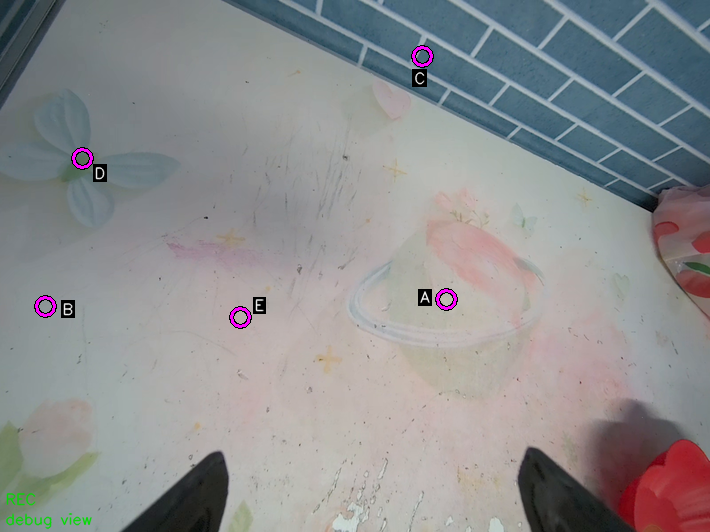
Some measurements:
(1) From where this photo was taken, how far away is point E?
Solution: approximately 0.27 m
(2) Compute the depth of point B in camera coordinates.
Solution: approximately 0.23 m
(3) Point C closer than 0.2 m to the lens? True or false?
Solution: false
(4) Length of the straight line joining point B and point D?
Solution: approximately 0.12 m
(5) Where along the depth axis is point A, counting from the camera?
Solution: approximately 0.33 m
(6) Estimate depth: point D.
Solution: approximately 0.27 m
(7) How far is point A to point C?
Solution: approximately 0.29 m
